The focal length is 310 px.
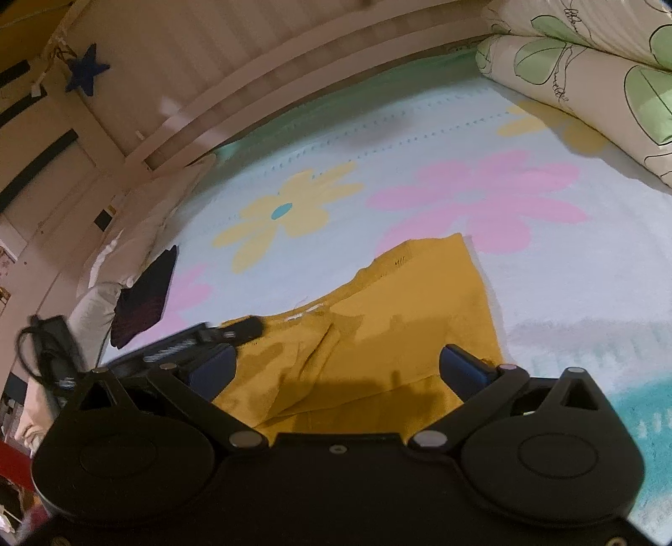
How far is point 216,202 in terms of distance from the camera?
789mm

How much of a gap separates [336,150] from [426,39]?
1.825 ft

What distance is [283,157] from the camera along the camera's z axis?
0.764m

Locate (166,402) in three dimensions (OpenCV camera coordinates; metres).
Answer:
(-0.047, 0.034, 0.070)

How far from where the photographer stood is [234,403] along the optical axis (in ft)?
1.103

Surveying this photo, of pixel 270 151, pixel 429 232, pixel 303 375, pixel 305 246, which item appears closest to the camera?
pixel 303 375

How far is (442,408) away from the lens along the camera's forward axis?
23.1cm

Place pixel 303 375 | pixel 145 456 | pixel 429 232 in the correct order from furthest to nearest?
pixel 429 232, pixel 303 375, pixel 145 456

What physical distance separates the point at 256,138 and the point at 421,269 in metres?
0.879

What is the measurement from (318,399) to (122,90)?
1357 millimetres

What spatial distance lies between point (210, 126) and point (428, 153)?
91.8 centimetres

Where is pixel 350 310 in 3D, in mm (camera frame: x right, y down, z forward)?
(10, 36, 344)

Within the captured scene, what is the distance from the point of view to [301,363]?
330 millimetres

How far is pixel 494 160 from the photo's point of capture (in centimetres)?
39.6

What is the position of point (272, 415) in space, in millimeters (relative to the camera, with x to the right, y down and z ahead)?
(-72, 145, 303)

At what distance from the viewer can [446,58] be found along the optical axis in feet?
2.450

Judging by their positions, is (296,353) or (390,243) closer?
(296,353)

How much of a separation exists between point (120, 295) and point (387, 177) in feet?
2.394

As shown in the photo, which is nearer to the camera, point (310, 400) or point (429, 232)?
point (310, 400)

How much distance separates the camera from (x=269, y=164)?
0.781 m

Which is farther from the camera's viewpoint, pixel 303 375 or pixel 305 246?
pixel 305 246

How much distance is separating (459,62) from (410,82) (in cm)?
17.6

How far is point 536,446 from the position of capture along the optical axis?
0.048 m
